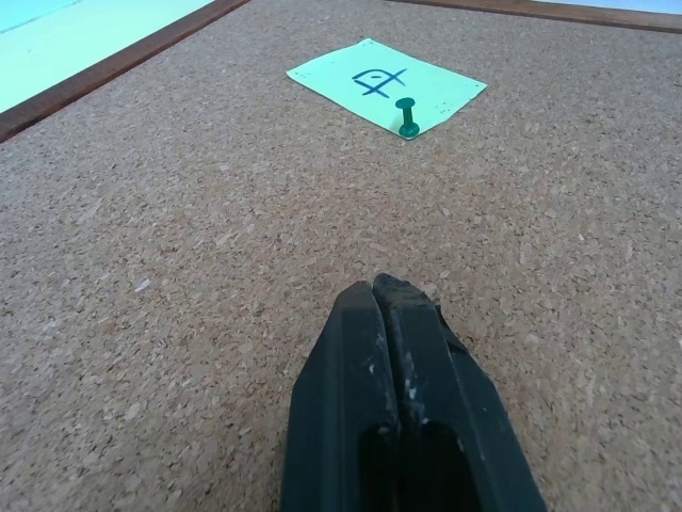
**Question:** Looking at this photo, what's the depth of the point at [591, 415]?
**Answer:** Roughly 85 mm.

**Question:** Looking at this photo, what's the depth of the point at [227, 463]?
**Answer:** Roughly 83 mm.

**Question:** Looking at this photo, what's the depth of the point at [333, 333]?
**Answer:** Roughly 77 mm.

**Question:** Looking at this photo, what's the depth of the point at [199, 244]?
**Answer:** Roughly 123 mm.

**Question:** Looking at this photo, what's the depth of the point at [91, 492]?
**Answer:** Roughly 81 mm.

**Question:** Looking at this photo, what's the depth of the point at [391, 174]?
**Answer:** Roughly 140 mm.

